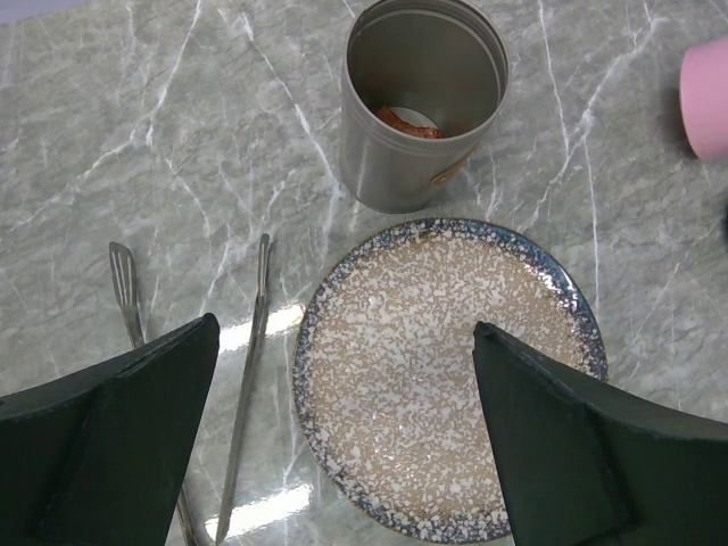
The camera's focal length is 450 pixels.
Operator: Operator check: the cup at pixel 428,59 left or right of TCP?
Robot: right
Operator: The cup at pixel 428,59: how far in front of the fingers, along the direction the hand points (m)?
Robot: 0.263 m
Operator: How far in the gripper's pointing direction does the speckled plate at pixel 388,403 lie beyond the fingertips (m)?
Robot: 0.079 m
Operator: gripper pushed 0.7 m where it points... still short of the pink container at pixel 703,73? True or false?
Robot: false
Operator: What direction, left or right, puts the gripper in line with the speckled plate?
Robot: right
Operator: From the wrist camera view, is the pink container on the gripper's left side? True or false?
Robot: false
